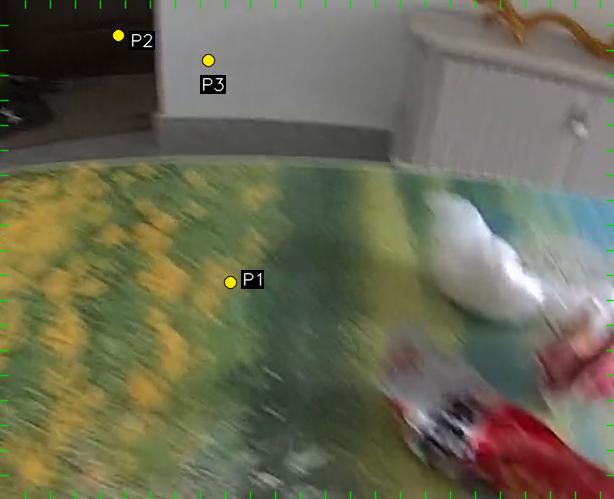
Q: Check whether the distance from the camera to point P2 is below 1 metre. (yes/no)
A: No.
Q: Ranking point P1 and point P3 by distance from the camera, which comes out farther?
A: Point P3.
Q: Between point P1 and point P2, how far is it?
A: 1.931 metres.
